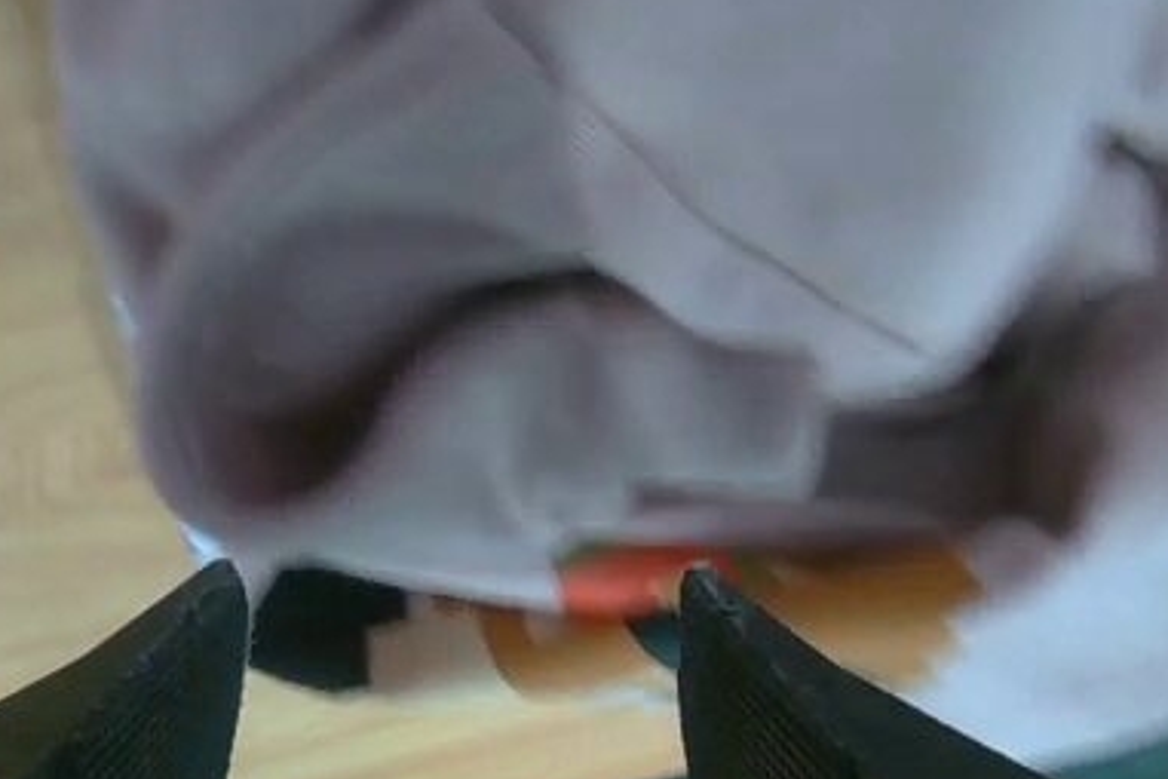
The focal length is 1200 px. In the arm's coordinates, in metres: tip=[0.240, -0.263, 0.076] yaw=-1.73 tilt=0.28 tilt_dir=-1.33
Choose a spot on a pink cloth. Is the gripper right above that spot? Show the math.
Pink cloth: at (642, 115)
Going straight down, the gripper lands at: (441, 542)
Gap right in the picture ≈ 0.025 m
Gap up in the picture ≈ 0.054 m
Picture right, in the arm's axes = (cos(yaw), sin(yaw)) = (cos(-1.73), sin(-1.73)) = (-0.159, -0.987)
Picture up, in the arm's axes = (-sin(yaw), cos(yaw)) = (0.987, -0.159)
Move = gap right * picture right + gap up * picture up = 0.025 * (-0.159, -0.987) + 0.054 * (0.987, -0.159) = (0.049, -0.033) m
New position = tip + move = (0.240, -0.263) + (0.049, -0.033) = (0.289, -0.296) m
Distance to move = sqrt(0.049^2 + (-0.033)^2) = 0.059 m
Lined up (within 0.02 m)? 0.059 >= 0.02, so no
